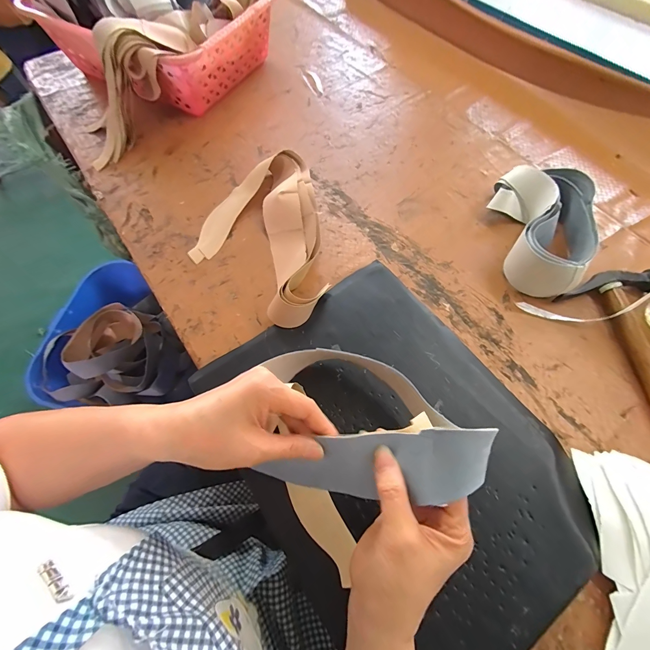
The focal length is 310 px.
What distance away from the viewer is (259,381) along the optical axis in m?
0.239

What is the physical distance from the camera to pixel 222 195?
1.767 ft

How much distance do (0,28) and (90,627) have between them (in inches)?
61.04

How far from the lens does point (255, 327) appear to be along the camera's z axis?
17.39 inches

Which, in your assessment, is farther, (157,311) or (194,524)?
(157,311)

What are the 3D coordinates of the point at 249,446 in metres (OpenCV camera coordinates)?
(-0.056, 0.090, 0.232)

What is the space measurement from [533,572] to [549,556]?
0.023m

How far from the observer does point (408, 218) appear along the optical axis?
20.63 inches

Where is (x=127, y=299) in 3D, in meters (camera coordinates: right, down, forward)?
(-0.694, -0.090, 1.097)

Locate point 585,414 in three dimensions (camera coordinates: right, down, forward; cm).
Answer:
(32.9, 11.4, 39.6)

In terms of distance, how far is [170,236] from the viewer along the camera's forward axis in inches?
19.79

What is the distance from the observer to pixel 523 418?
371 mm

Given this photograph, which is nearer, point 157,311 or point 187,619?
point 187,619

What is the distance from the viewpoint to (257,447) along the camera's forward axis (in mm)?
234

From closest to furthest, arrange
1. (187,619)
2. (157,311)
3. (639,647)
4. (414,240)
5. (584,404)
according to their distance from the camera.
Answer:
1. (187,619)
2. (639,647)
3. (584,404)
4. (414,240)
5. (157,311)

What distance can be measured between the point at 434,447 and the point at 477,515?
6.00 inches

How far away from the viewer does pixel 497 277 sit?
1.564 feet

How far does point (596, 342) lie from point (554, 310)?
6.6 cm

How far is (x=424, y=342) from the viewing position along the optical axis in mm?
411

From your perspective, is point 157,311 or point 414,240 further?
point 157,311

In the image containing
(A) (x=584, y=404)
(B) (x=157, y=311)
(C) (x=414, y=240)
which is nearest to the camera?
(A) (x=584, y=404)

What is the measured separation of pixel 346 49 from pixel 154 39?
0.410 meters

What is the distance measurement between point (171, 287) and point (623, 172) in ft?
2.850
